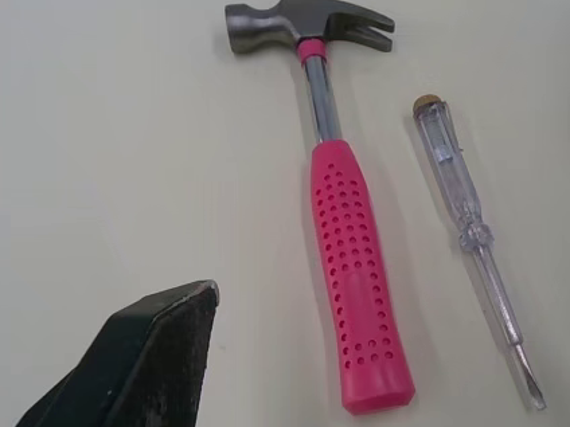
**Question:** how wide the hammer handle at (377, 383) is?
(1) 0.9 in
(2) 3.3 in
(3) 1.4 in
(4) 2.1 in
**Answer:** 1

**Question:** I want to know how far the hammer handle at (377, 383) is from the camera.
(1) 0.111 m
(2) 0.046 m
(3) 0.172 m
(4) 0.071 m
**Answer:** 3

